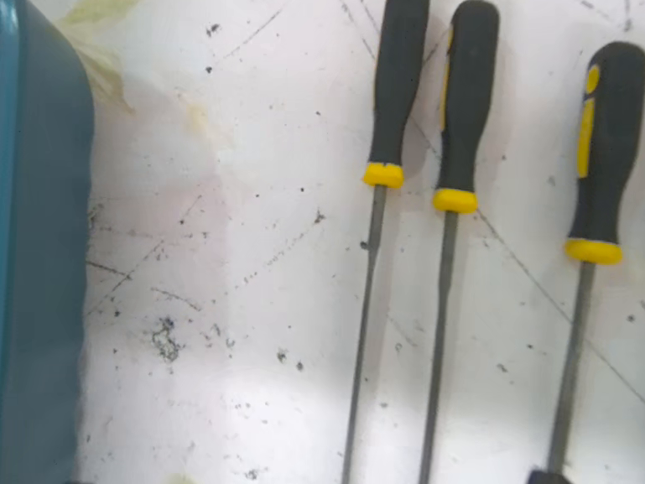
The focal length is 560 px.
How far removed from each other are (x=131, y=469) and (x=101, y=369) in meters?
0.03

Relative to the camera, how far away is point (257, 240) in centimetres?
18.8

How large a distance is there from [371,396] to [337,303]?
29mm

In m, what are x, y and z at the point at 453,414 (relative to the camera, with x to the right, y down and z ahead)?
(0.040, 0.049, 0.180)

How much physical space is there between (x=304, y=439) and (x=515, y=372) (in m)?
0.07

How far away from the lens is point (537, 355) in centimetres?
18.0

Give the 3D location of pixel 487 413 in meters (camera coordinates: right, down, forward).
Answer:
(0.050, 0.048, 0.180)

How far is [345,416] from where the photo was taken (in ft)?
0.60

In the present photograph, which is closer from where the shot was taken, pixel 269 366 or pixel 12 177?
pixel 12 177

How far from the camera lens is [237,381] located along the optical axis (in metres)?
0.19

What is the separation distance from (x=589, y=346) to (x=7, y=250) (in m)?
0.16

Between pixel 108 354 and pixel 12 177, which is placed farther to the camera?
pixel 108 354

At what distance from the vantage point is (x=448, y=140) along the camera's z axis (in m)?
0.17

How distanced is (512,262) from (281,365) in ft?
0.26

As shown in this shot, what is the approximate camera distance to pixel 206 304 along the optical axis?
0.19 metres

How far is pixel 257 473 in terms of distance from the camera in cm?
18.4

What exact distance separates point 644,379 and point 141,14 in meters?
0.20

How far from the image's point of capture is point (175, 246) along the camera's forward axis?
0.622 feet

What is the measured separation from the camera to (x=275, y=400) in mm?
184

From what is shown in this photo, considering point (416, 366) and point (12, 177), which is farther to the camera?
point (416, 366)

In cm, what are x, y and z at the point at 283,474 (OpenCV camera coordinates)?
(-1.3, 6.7, 18.3)
